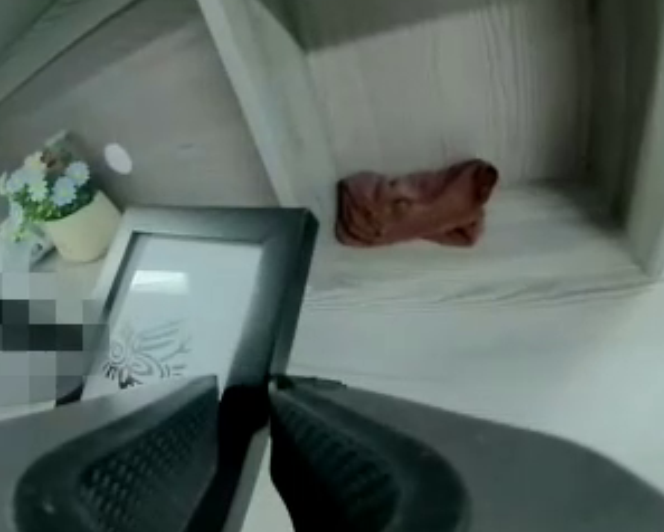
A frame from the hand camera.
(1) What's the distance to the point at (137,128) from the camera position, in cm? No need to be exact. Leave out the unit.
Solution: 36
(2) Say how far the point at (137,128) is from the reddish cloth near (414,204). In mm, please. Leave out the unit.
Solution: 349
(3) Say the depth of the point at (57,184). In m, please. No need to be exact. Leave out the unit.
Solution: 0.33
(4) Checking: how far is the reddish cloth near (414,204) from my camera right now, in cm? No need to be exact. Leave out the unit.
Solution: 30
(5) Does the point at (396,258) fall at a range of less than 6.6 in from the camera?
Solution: No
